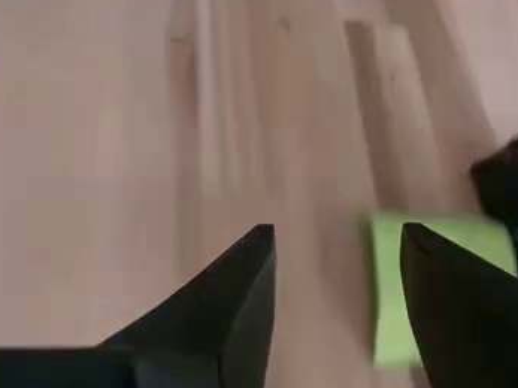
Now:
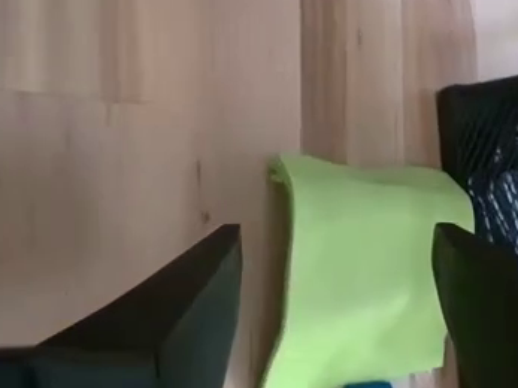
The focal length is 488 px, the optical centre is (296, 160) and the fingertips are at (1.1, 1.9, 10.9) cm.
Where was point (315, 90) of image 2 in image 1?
[381, 178]
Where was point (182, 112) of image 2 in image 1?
[306, 194]
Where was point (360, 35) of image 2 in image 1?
[406, 145]
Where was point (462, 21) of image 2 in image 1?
[478, 126]
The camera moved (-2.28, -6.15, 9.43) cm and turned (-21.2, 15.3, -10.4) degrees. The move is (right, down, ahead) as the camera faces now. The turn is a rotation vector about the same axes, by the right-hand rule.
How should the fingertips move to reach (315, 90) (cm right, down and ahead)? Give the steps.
In image 1: (381, 178)
Lens distortion: small
Corrected for the turn = (381, 178) rotated by (21.2, -15.3, 10.4) degrees = (262, -4)
Parallax in y = -4 − 90 = -94 px
Pixels from centre = -4 − 160 = -164 px
Depth = (focal length × move down − pixels from centre × move ahead) ÷ parallax = (488 × (-6.15) − (-164) × 9.43) ÷ (-94) = (-3001.2 − (-1546.52)) ÷ (-94) = -1454.68 ÷ (-94) = 15.5 cm
Right of the camera = (x − centre x) × depth ÷ focal length = (315 − 296) × 15.5 ÷ 488 = 0.6 cm
Down from the camera = (y − centre y) × depth ÷ focal length = (90 − 160) × 15.5 ÷ 488 = -2.2 cm
Offset = (right, down, depth) − fingertips = (0.6, -2.2, 15.5) − (1.1, 1.9, 10.9) = (-0.5, -4.1, 4.6) cm
Between the fingers? no
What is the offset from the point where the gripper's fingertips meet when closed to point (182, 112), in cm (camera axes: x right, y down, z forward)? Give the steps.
In image 1: (306, 194)
Lens distortion: small
Corrected for the turn = (306, 194) rotated by (21.2, -15.3, 10.4) degrees = (180, -5)
Parallax in y = -5 − 112 = -117 px
Pixels from centre = -5 − 160 = -165 px
Depth = (focal length × move down − pixels from centre × move ahead) ÷ parallax = (488 × (-6.15) − (-165) × 9.43) ÷ (-117) = (-3001.2 − (-1555.95)) ÷ (-117) = -1445.25 ÷ (-117) = 12.4 cm
Right of the camera = (x − centre x) × depth ÷ focal length = (182 − 296) × 12.4 ÷ 488 = -2.9 cm
Down from the camera = (y − centre y) × depth ÷ focal length = (112 − 160) × 12.4 ÷ 488 = -1.2 cm
Offset = (right, down, depth) − fingertips = (-2.9, -1.2, 12.4) − (1.1, 1.9, 10.9) = (-4.0, -3.1, 1.5) cm
Between the fingers? no
